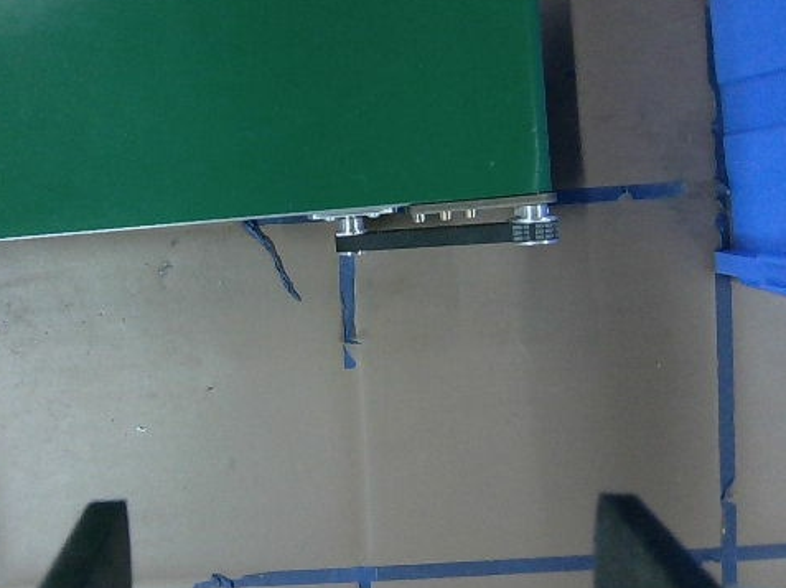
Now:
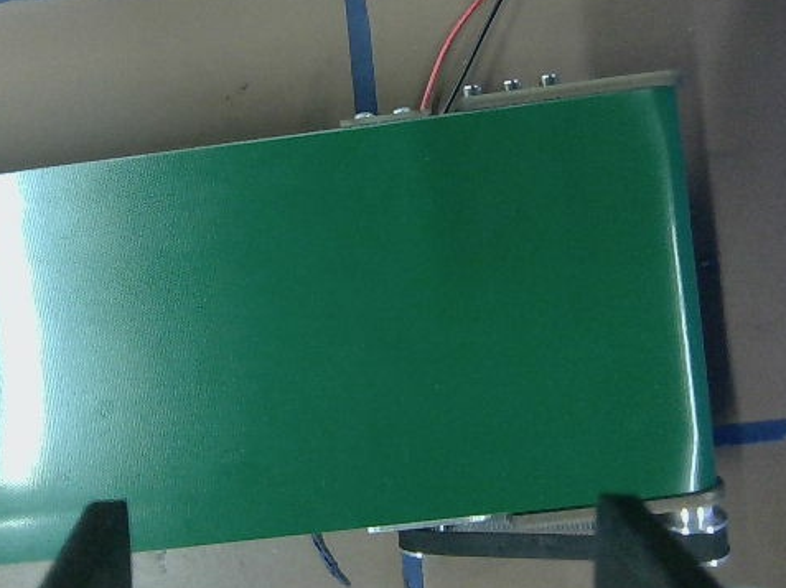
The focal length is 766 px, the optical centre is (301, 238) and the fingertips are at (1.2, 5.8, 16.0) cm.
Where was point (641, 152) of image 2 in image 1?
out of view
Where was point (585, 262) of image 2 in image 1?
[466, 32]
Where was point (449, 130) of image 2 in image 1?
out of view
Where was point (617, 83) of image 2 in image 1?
out of view
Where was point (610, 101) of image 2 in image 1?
out of view
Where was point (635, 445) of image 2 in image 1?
[495, 161]
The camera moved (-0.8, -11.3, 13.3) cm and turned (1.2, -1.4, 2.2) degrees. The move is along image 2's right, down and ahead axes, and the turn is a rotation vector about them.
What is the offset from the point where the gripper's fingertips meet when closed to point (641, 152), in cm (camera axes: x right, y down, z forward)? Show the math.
Same point in image 1: out of view, so can't triangulate
Depth ≈ 27.4 cm
Right of the camera = (x - centre x) · depth / focal length = (641 - 301) · 27.4 / 766 = 12.2 cm
Down from the camera = (y - centre y) · depth / focal length = (152 - 238) · 27.4 / 766 = -3.1 cm
Offset = (right, down, depth) - fingertips = (12.2, -3.1, 27.4) - (1.2, 5.8, 16.0) = (11.0, -8.9, 11.4) cm
Between the fingers? no
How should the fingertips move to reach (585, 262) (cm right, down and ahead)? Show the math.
Same point in image 1: (466, 32)
Lens distortion: small
Corrected for the turn = (466, 32) rotated by (-1.2, 1.4, -2.2) degrees = (477, 42)
Disparity in y = 42 - 262 = -220 px
Pixels from centre = 42 - 238 = -196 px
Depth = (focal length · move down - pixels from centre · move ahead) / disparity = (766 · (-11.3) - (-196) · 13.3) / (-220) = (-8655.8 - (-2606.8)) / (-220) = -6049 / (-220) = 27.5 cm
Right of the camera = (x - centre x) · depth / focal length = (585 - 301) · 27.5 / 766 = 10.2 cm
Down from the camera = (y - centre y) · depth / focal length = (262 - 238) · 27.5 / 766 = 0.9 cm
Offset = (right, down, depth) - fingertips = (10.2, 0.9, 27.5) - (1.2, 5.8, 16.0) = (9.0, -4.9, 11.5) cm
Between the fingers? no
